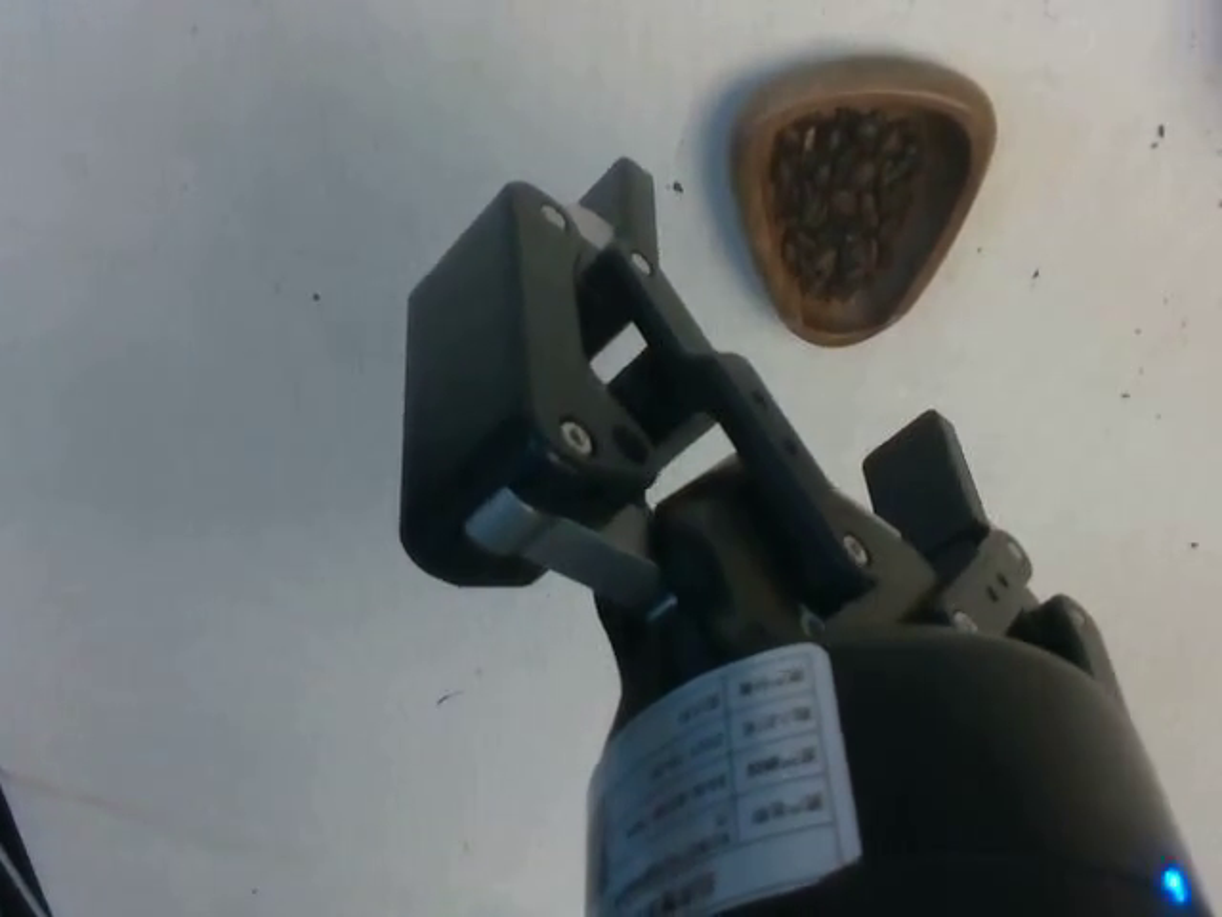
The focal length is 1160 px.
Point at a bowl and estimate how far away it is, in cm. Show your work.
Location: (863, 153)
Opposite edges: (863, 58), (863, 339)
Span in the image = 339 - 58 = 281 px
Real span ≈ 9.1 cm
Distance = focal length × real span / span in the image = 1160 × 9.1 / 281 = 37.6 cm
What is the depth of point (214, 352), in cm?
41.4
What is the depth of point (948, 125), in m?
0.33
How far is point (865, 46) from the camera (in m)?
0.34
